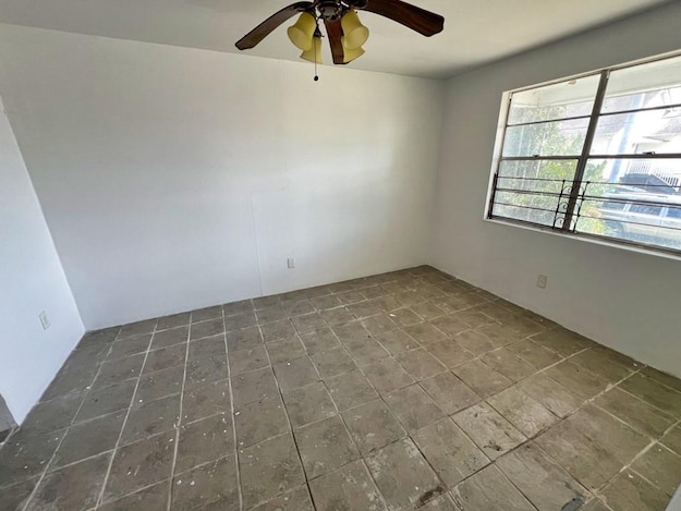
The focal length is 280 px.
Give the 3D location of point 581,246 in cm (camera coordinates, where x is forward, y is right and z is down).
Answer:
(232, 200, -7)

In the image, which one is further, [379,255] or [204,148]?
[379,255]

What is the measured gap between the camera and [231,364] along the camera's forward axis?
209cm

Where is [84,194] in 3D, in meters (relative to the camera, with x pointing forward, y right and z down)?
(2.24, -2.07, -0.49)

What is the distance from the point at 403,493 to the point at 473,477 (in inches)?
13.8

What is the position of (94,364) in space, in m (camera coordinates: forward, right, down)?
(2.12, -1.88, 0.83)

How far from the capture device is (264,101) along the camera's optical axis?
102 inches

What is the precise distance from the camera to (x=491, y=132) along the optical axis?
2.92m

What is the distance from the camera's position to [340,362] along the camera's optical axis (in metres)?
2.10

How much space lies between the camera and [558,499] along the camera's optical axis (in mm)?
1235

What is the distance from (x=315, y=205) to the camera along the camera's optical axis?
3090 millimetres

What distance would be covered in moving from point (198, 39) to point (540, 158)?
10.2 feet

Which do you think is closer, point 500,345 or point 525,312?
point 500,345

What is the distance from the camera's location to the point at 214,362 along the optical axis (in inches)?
83.3

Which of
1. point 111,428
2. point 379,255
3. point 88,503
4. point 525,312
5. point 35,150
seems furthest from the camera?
point 379,255

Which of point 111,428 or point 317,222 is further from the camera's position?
point 317,222

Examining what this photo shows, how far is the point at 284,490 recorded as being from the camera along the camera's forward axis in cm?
127

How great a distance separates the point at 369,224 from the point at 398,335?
1509mm

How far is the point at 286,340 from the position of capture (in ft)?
7.74

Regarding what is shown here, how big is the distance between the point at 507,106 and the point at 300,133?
211 cm

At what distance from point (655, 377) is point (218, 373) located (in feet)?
10.0

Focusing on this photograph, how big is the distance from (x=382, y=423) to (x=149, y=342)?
2020 millimetres

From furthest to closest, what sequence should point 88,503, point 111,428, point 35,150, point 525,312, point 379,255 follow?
1. point 379,255
2. point 525,312
3. point 35,150
4. point 111,428
5. point 88,503
